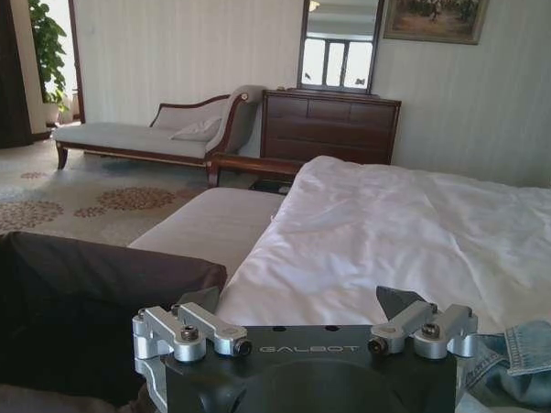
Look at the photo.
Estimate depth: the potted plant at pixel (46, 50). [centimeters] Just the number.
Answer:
479
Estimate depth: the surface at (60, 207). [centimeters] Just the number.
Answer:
256
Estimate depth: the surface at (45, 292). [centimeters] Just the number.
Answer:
67
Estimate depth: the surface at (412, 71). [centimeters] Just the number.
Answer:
332
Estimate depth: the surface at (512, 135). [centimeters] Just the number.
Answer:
332
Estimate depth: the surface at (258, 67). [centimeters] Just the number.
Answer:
356
